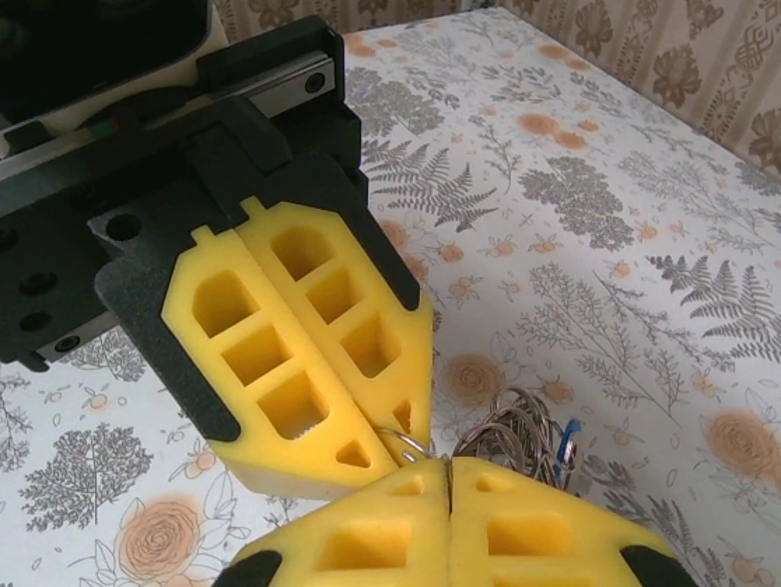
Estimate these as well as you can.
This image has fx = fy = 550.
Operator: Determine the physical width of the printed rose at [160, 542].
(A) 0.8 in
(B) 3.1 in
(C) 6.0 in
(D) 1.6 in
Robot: (D) 1.6 in
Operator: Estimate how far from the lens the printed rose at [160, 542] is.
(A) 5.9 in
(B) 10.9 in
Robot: (B) 10.9 in
